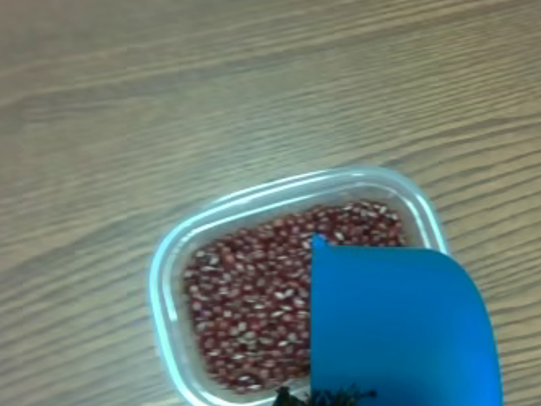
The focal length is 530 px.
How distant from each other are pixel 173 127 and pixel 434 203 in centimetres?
18.4

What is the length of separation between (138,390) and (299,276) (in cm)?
13.0

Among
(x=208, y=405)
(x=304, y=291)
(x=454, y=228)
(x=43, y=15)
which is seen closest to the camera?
(x=208, y=405)

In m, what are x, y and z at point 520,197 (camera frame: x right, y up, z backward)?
(0.171, 0.004, -0.344)

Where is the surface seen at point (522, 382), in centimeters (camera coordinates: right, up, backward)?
(16.3, -11.6, -31.9)

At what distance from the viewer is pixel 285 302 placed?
29.1cm

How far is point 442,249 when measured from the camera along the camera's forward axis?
0.270 metres

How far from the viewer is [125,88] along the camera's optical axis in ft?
1.237

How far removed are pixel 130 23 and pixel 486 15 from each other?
9.96 inches

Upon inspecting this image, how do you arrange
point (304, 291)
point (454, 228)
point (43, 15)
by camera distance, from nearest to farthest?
1. point (304, 291)
2. point (454, 228)
3. point (43, 15)

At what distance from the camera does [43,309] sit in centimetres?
34.9

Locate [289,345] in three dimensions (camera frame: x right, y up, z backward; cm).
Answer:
(1.1, -7.8, -28.6)

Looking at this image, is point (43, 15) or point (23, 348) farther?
point (43, 15)

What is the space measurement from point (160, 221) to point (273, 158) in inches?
3.38

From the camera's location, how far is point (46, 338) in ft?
1.131

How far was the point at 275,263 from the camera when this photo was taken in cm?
29.9

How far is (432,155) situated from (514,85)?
80mm

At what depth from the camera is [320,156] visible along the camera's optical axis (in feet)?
1.176

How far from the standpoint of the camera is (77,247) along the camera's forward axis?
35.6 cm

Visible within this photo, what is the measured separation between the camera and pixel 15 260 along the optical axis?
356mm

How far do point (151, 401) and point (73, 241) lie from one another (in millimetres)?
115

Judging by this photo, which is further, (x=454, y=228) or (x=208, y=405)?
(x=454, y=228)
